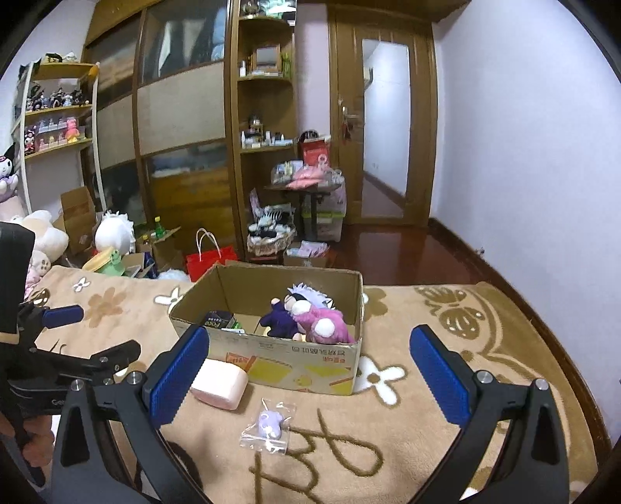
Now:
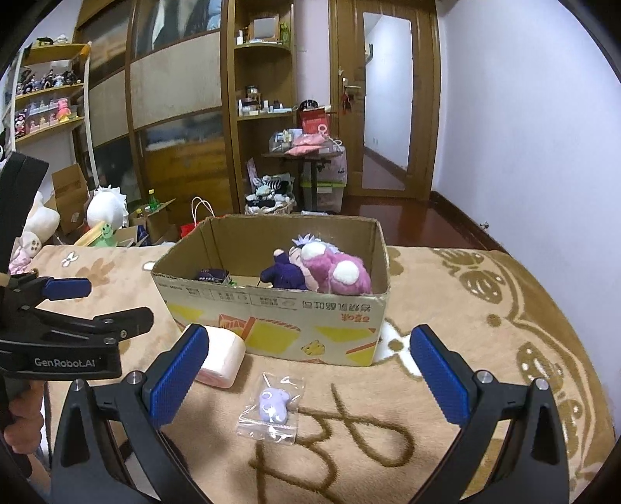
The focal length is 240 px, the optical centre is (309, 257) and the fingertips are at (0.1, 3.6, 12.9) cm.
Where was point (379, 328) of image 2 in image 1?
[354, 367]
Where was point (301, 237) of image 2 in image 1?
[295, 286]
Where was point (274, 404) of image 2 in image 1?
[270, 423]
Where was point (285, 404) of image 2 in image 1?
[279, 423]
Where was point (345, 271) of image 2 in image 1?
[323, 328]
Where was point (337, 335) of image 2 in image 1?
[321, 371]
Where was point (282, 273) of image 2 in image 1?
[278, 319]
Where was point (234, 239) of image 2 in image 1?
[238, 285]
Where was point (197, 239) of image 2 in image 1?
[206, 285]
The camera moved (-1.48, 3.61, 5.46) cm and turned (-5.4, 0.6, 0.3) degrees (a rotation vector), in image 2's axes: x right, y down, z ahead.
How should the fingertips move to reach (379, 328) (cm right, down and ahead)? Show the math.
In image 1: (354, 367)
Lens distortion: small
With the camera's turn undone = (354, 367) rotated by (5.4, -0.6, -0.3) degrees = (350, 340)
Parallax in x = 350 - 379 = -29 px
Pixels from centre = 350 - 309 = 41 px
Depth = (focal length * move right - pixels from centre * move ahead) / parallax = (240 * (-1.48) - 41 * 5.46) / (-29) = (-355.2 - 223.86) / (-29) = -579.06 / (-29) = 20.0 cm
Right of the camera ~ 6.2 cm
Down from the camera ~ 6.3 cm
From the fingertips = (right, down, depth) - fingertips = (6.2, 6.3, 20.0) - (0.1, 3.6, 12.9) = (6.1, 2.7, 7.1) cm
Is that point where the fingertips would close? no
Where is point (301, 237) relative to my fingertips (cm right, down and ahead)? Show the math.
In image 1: (295, 286)
Lens distortion: small
With the camera's turn undone = (295, 286) rotated by (5.4, -0.6, -0.3) degrees = (293, 263)
Parallax in y = 263 - 237 = 26 px
Pixels from centre = 263 - 257 = 6 px
Depth = (focal length * move down - pixels from centre * move ahead) / parallax = (240 * 3.61 - 6 * 5.46) / 26 = (866.4 - 32.76) / 26 = 833.64 / 26 = 32.1 cm
Right of the camera = (x - centre x) * depth / focal length = (301 - 309) * 32.1 / 240 = -1.1 cm
Down from the camera = (y - centre y) * depth / focal length = (237 - 257) * 32.1 / 240 = -2.7 cm
From the fingertips = (right, down, depth) - fingertips = (-1.1, -2.7, 32.1) - (0.1, 3.6, 12.9) = (-1.2, -6.3, 19.2) cm
Is that point where the fingertips would close? no
